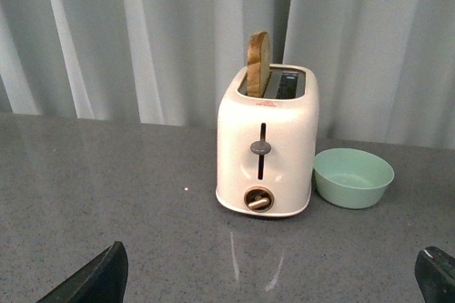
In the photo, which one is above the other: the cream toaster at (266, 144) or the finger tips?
The cream toaster at (266, 144)
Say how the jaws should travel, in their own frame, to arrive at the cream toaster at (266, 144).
Right by 2.7 cm, down by 10.6 cm and forward by 31.1 cm
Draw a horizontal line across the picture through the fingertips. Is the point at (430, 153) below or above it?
Above
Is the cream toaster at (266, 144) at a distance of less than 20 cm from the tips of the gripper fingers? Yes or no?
No
